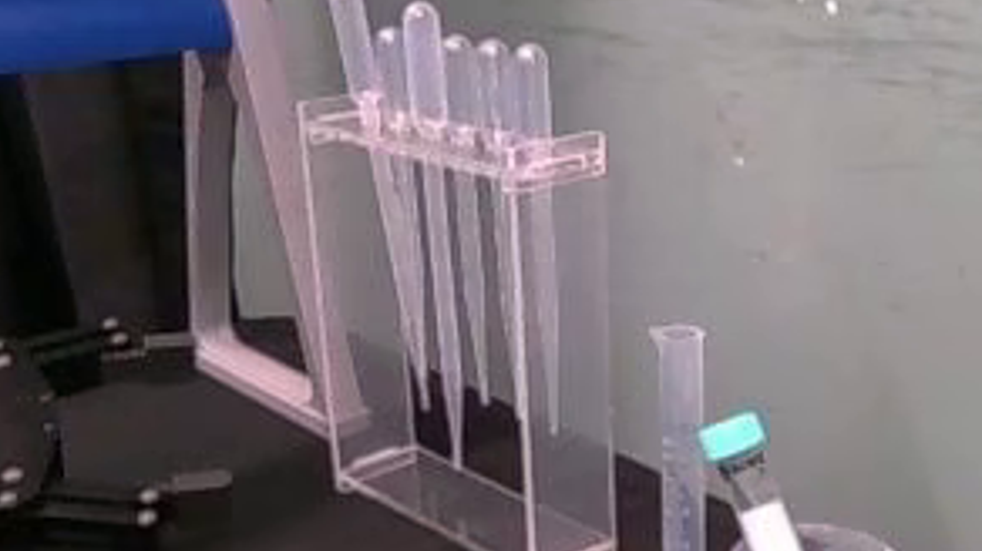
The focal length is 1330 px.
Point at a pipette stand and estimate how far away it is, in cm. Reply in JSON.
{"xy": [536, 519], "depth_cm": 53.1}
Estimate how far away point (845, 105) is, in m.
0.829
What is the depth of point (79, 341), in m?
0.473
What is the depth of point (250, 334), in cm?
84.2
